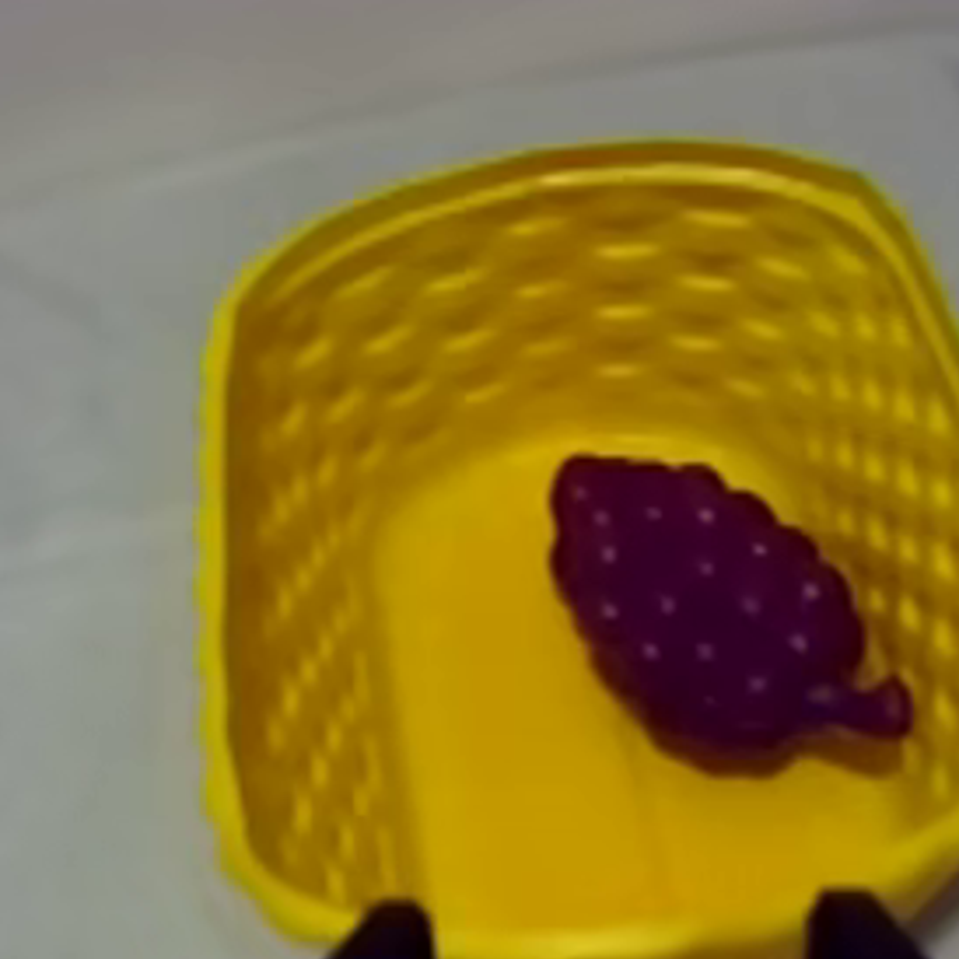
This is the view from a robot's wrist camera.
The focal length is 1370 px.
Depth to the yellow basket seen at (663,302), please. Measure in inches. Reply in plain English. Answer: The z-distance from the camera to the yellow basket seen at (663,302) is 15.4 in.
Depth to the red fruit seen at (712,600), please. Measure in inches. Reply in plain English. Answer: The z-distance from the camera to the red fruit seen at (712,600) is 13.4 in.
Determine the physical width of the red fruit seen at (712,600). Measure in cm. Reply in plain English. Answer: In reality, the red fruit seen at (712,600) is 6.1 cm wide.
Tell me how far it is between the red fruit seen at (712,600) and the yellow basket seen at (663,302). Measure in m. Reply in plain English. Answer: The Euclidean distance from the red fruit seen at (712,600) to the yellow basket seen at (663,302) measures 0.103 m.
